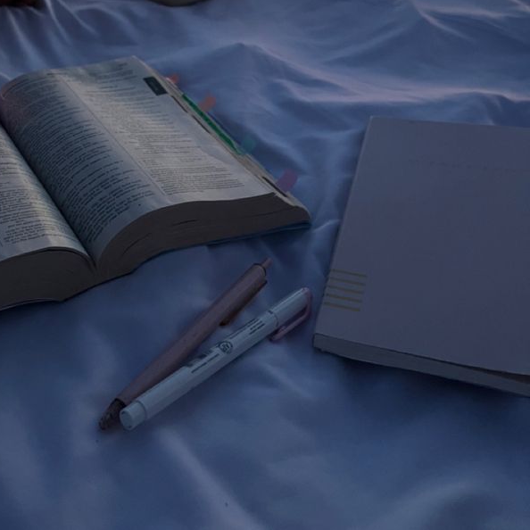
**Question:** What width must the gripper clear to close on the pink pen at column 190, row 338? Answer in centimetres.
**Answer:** 1.1cm.

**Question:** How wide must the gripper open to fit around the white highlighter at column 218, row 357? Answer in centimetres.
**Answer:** 1.1cm.

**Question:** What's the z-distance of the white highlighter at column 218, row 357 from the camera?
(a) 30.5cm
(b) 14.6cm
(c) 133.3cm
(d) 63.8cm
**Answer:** d

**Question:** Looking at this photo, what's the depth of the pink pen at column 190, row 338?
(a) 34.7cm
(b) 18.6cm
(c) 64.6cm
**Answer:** c

